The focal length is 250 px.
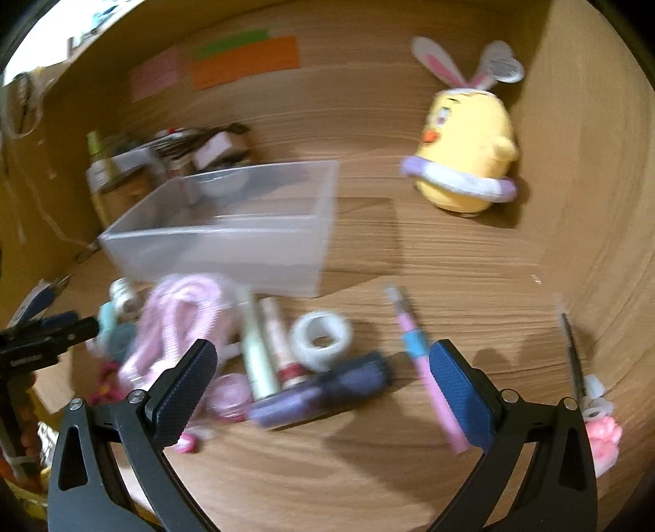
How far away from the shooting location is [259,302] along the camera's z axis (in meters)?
0.224

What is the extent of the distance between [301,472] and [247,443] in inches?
1.53

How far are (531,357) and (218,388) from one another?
238mm

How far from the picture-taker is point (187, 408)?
0.073 m

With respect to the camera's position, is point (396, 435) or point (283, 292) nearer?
point (396, 435)

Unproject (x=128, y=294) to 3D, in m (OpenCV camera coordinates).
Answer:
(-0.205, 0.024, 0.208)

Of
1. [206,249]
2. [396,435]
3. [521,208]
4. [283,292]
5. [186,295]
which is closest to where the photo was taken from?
[396,435]

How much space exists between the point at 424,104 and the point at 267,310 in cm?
39.4

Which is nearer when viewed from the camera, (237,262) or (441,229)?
(237,262)

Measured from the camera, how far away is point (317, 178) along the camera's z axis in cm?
30.3

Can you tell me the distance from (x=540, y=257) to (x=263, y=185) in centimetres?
37.1

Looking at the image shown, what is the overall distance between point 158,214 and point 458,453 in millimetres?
421

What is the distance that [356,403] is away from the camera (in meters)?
0.147

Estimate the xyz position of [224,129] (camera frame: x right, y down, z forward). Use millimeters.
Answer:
(-166, -242, 356)

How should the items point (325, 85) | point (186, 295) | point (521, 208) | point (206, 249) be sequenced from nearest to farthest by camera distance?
point (186, 295) → point (206, 249) → point (521, 208) → point (325, 85)

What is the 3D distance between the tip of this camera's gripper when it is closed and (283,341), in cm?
5.5

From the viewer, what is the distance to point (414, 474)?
104 millimetres

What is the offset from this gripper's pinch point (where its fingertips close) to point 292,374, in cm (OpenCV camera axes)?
(-2.1, 3.0, 2.4)

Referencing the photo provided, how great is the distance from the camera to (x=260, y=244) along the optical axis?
0.188 metres

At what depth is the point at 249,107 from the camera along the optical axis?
368 millimetres

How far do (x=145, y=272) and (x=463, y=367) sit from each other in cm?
31.0

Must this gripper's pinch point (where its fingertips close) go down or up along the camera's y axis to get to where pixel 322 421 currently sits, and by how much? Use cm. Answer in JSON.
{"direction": "down", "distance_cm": 5.8}

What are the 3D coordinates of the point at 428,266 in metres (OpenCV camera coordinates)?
(0.107, -0.005, 0.241)

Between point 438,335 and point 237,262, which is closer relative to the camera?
point 438,335

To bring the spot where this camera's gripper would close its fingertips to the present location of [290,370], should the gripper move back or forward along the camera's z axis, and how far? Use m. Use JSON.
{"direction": "forward", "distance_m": 0.027}

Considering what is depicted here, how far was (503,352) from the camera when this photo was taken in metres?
0.155

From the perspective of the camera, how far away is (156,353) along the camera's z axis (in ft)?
0.463
